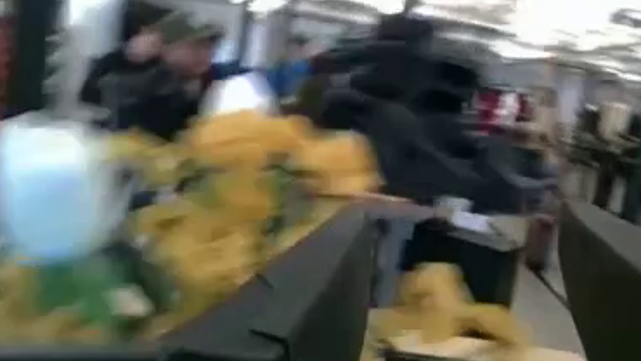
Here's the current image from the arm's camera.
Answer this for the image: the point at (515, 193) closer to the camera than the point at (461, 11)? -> yes
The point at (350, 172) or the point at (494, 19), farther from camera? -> the point at (494, 19)
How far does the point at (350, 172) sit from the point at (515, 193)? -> roughly 0.151 m
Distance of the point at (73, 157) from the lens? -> roughly 0.174 m
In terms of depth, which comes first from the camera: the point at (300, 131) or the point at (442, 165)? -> the point at (300, 131)
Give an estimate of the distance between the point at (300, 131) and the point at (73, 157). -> roughly 0.132 m
